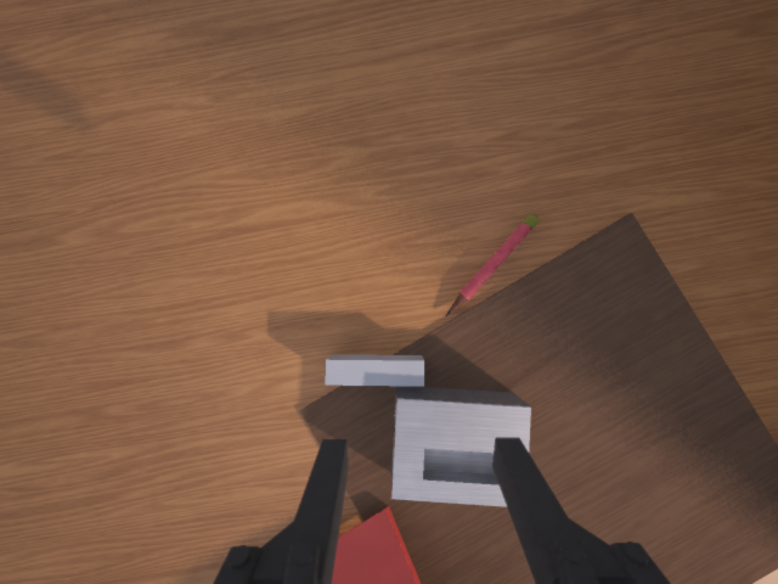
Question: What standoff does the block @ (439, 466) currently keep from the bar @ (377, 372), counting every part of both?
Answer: 0.2 inches

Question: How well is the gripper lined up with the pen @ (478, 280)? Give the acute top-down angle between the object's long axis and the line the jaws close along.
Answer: 47°

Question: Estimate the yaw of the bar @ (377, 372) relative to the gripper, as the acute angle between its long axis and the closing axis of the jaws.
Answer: 1°

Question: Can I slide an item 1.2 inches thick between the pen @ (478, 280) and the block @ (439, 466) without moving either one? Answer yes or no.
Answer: yes

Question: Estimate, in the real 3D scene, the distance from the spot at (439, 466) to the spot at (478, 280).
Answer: 4.9 inches

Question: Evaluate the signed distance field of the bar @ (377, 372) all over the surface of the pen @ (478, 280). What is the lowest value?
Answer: 1.2 inches

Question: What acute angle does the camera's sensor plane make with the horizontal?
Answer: 1°

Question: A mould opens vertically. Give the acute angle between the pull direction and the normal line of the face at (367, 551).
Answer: 28°

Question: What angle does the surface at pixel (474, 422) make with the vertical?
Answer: 90°

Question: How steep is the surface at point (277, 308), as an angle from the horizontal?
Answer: 0°

